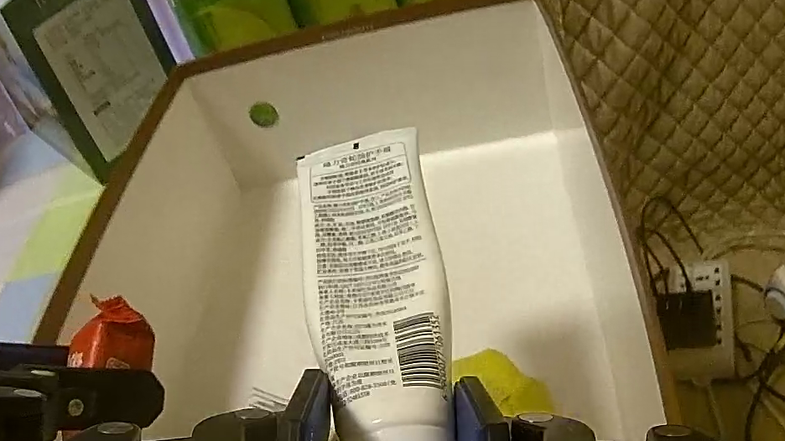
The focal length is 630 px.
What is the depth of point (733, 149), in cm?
65.2
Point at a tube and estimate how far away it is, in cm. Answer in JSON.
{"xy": [376, 296], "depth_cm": 15.9}
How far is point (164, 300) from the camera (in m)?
0.349
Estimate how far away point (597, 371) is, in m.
0.296
